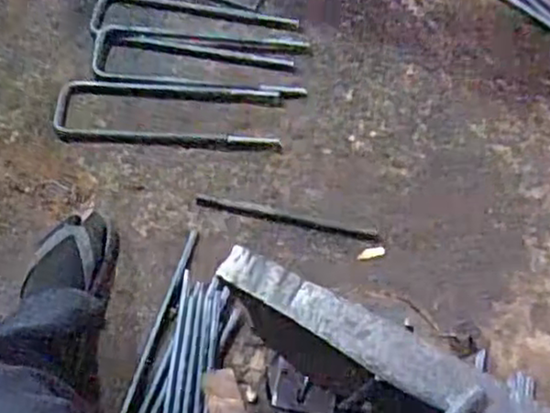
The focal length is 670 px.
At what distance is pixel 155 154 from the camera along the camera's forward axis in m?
1.05

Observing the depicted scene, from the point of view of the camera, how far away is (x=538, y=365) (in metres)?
0.93

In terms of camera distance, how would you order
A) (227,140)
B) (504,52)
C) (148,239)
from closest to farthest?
(148,239)
(227,140)
(504,52)

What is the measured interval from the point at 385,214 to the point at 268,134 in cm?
22.6

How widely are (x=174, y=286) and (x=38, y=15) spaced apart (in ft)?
1.95

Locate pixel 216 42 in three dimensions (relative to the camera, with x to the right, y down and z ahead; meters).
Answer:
(-0.104, -0.292, 1.182)

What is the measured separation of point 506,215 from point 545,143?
0.520 ft

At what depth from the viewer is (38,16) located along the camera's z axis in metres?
1.17

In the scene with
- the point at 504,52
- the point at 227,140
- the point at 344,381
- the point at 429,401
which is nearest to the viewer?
the point at 429,401

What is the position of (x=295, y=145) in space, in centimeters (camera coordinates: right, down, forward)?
(3.3, -9.8, 108.0)

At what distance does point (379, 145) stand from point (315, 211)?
0.16 metres

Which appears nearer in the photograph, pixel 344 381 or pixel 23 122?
pixel 344 381

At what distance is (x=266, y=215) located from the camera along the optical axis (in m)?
1.01

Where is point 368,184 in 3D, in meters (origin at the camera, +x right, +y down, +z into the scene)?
(0.146, -0.034, 1.056)

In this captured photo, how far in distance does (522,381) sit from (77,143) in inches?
28.61

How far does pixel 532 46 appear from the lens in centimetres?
123.0

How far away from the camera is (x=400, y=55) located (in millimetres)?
1192

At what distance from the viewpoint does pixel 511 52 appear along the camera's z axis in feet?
4.00

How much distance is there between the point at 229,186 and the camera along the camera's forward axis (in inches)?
40.46

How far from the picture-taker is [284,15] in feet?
3.98

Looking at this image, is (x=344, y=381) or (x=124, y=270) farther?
(x=124, y=270)

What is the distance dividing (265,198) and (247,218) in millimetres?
45

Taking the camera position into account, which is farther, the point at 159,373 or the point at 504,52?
the point at 504,52
